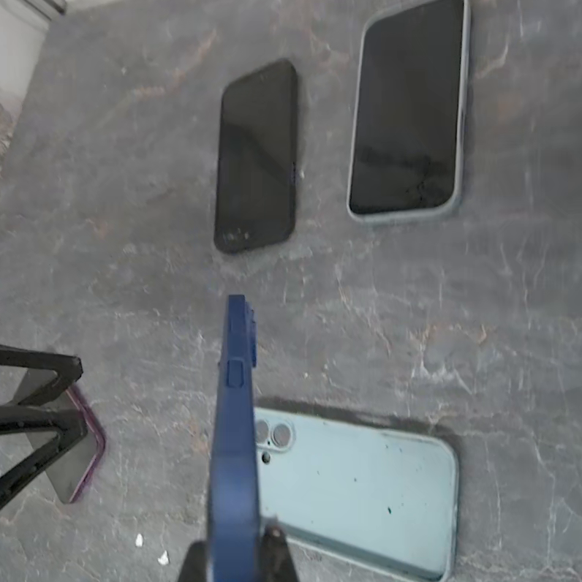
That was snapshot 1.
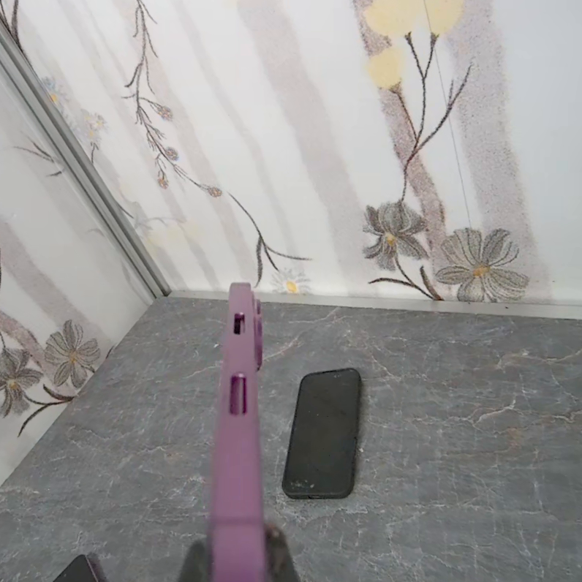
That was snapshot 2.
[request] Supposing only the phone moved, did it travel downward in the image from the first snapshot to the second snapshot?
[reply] yes
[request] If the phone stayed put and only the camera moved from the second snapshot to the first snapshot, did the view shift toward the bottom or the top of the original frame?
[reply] the bottom
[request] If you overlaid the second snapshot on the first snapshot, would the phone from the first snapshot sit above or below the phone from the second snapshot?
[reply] above
